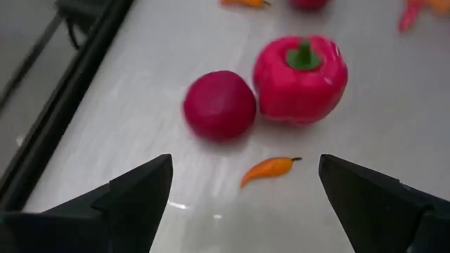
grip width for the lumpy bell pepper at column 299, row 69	73 millimeters
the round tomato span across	59 millimeters
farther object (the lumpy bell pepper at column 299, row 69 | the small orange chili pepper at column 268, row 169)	The small orange chili pepper
